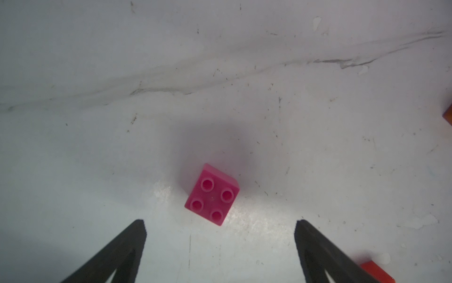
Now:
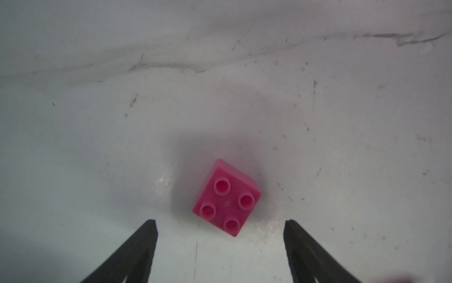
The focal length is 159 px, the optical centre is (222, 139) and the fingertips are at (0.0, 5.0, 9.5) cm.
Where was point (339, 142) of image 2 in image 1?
[302, 145]
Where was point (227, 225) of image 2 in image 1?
[213, 216]
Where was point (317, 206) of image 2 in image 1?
[289, 199]
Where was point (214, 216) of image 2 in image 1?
[202, 209]
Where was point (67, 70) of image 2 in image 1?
[78, 96]
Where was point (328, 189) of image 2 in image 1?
[296, 184]
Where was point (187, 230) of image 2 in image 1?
[182, 224]
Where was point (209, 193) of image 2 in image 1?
[197, 190]
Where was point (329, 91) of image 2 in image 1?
[291, 105]
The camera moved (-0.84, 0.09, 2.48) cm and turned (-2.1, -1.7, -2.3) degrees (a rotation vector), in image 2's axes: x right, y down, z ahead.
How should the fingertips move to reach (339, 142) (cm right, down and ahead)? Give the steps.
Match in image 1: (302, 145)
Lens distortion: small
Corrected for the turn = (302, 145) rotated by (2.1, 1.7, 2.3) degrees = (308, 143)
Parallax in x = 308 - 339 = -31 px
Pixels from centre = 308 - 222 = 86 px
Depth = (focal length * move right - pixels from centre * move ahead) / parallax = (159 * (-0.84) - 86 * 2.48) / (-31) = (-133.56 - 213.28) / (-31) = -346.84 / (-31) = 11.2 cm
Right of the camera = (x - centre x) * depth / focal length = (339 - 222) * 11.2 / 159 = 8.2 cm
Down from the camera = (y - centre y) * depth / focal length = (142 - 139) * 11.2 / 159 = 0.2 cm
From the fingertips = (right, down, depth) - fingertips = (8.2, 0.2, 11.2) - (0.0, 5.0, 9.5) = (8.2, -4.8, 1.7) cm
Would the fingertips close on that exact spot? no
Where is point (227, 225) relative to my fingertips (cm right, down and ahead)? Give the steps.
Match in image 1: (213, 216)
Lens distortion: small
Corrected for the turn = (213, 216) rotated by (2.1, 1.7, 2.3) degrees = (215, 209)
Parallax in y = 209 - 225 = -16 px
Pixels from centre = 209 - 139 = 70 px
Depth = (focal length * move down - pixels from centre * move ahead) / parallax = (159 * 0.09 - 70 * 2.48) / (-16) = (14.31 - 173.6) / (-16) = -159.29 / (-16) = 10.0 cm
Right of the camera ~ 0.3 cm
Down from the camera ~ 5.1 cm
From the fingertips = (right, down, depth) - fingertips = (0.3, 5.1, 10.0) - (0.0, 5.0, 9.5) = (0.3, 0.1, 0.5) cm
Would the fingertips close on that exact spot? yes
